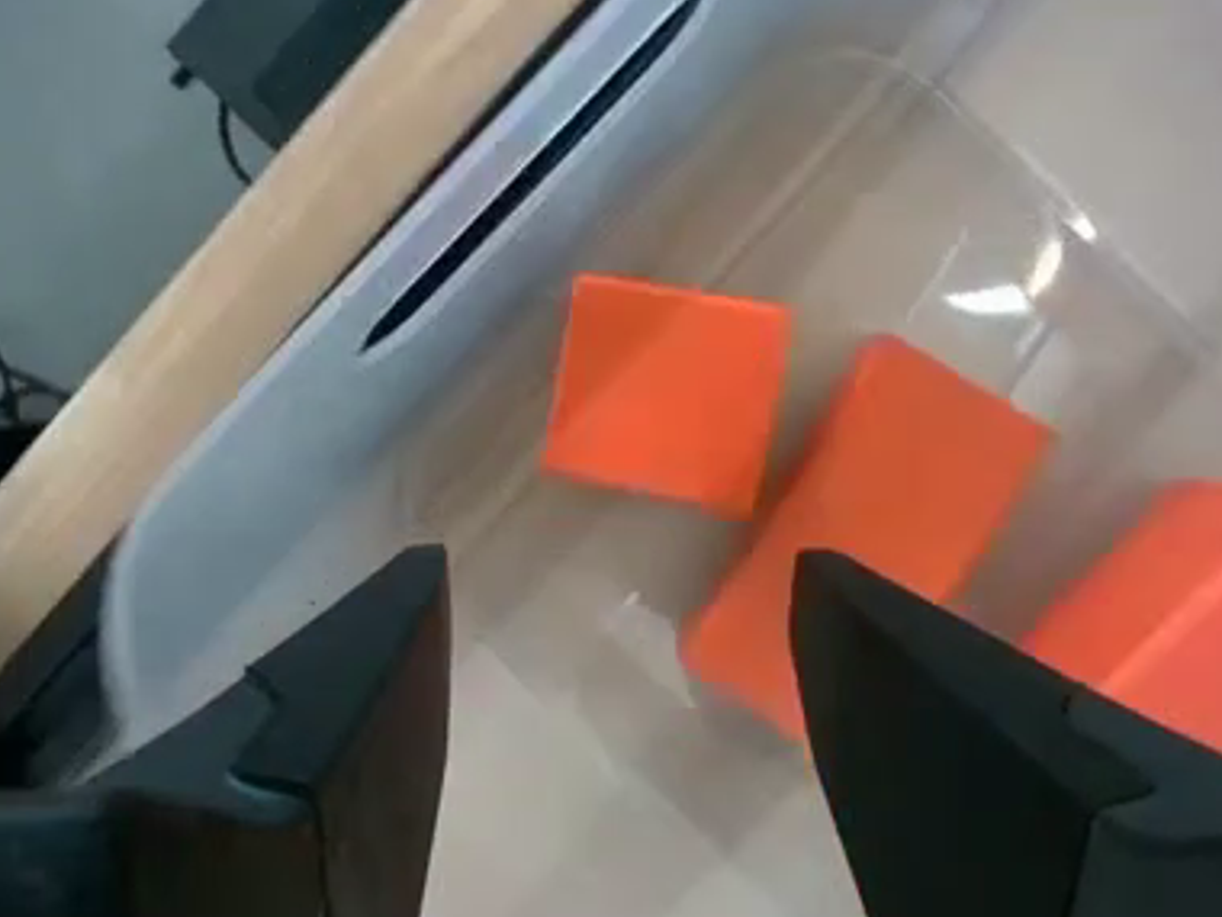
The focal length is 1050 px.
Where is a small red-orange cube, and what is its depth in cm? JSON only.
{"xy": [670, 352], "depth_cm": 14.5}
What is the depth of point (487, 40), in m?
0.169
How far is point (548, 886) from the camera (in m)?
0.187
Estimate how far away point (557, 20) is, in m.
0.166
